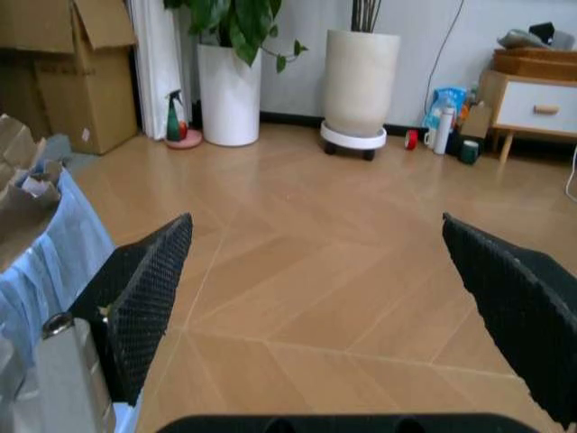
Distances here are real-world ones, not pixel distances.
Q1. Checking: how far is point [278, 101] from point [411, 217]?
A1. 1278 millimetres

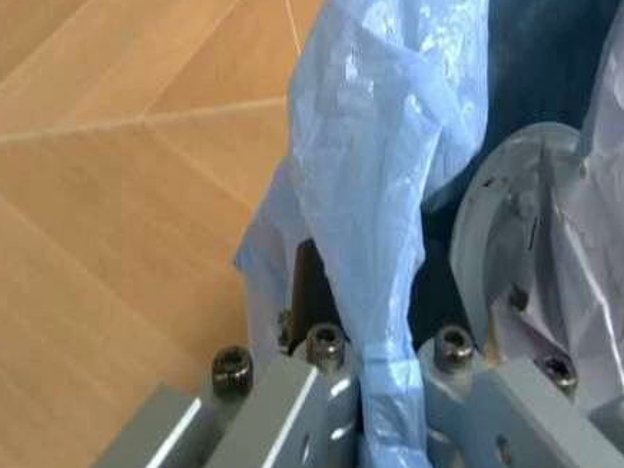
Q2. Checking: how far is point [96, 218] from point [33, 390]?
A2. 144 millimetres

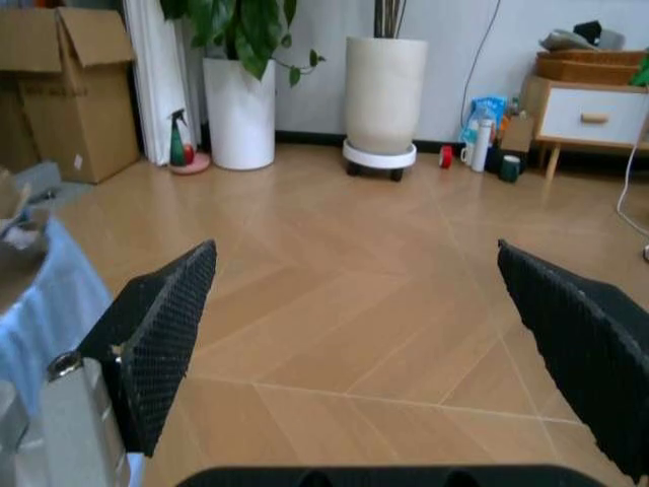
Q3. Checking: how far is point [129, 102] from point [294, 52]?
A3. 975 millimetres

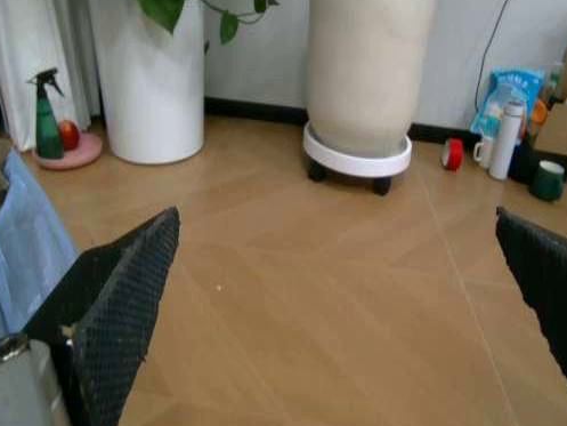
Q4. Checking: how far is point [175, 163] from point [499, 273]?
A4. 1085 millimetres

